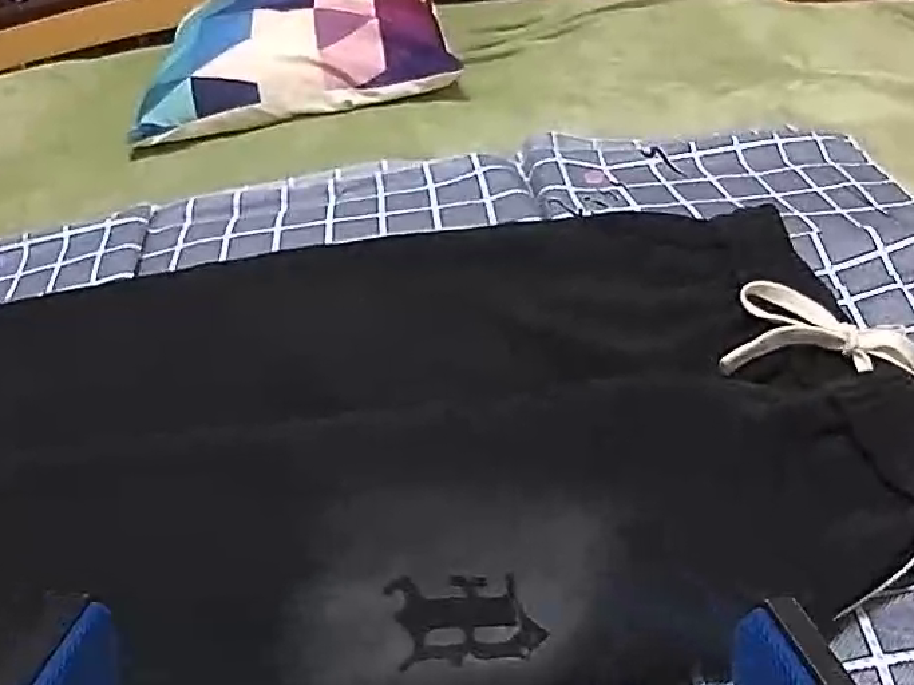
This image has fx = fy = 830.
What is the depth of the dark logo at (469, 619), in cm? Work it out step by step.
Physical size ≈ 5.9 cm
Endpoints: (397, 624), (529, 615)
Apparent size = √((529 − 397)² + (624 − 615)²) = 132 px
Distance = focal length × physical size ÷ apparent size = 830 × 5.9 ÷ 132 = 37.1 cm
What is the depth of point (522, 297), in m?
0.53
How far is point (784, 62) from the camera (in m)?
0.89
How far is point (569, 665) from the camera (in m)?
0.33
